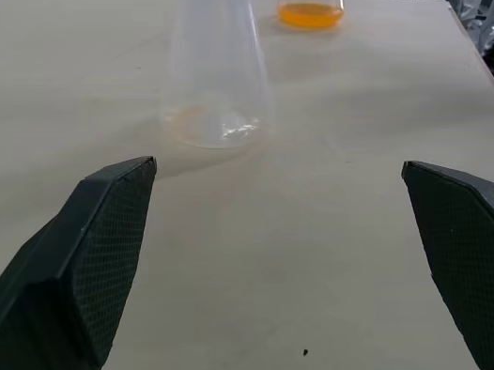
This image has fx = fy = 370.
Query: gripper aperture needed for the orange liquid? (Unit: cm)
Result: 3.1
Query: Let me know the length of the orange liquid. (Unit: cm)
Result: 8.6
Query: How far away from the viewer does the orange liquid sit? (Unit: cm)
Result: 48.5
